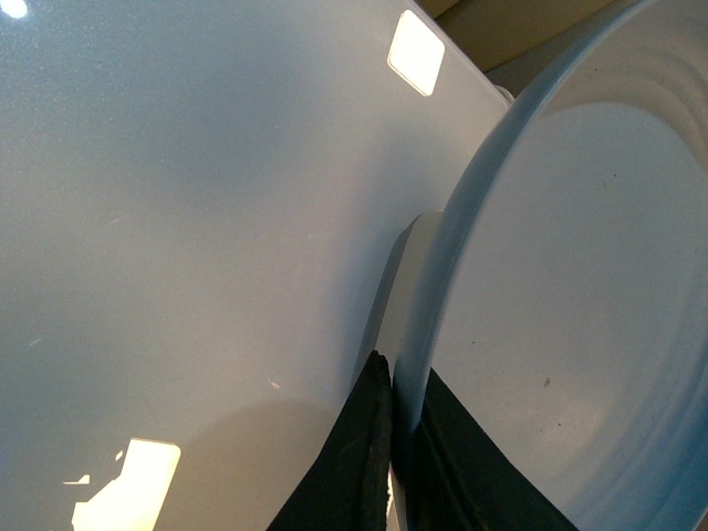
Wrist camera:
the spot at pixel (690, 47)/the spot at pixel (58, 50) farther from lens:
The spot at pixel (58, 50)
depth to the spot at pixel (352, 439):
0.072 meters
viewer distance to the spot at pixel (585, 50):
0.088 meters
the spot at pixel (104, 197) camera depth:
0.320 meters
estimated depth of the spot at pixel (20, 451):
0.288 meters
depth of the spot at pixel (666, 257):
0.167 meters
the spot at pixel (58, 50) to the spot at pixel (666, 257) straight line:
0.383 meters
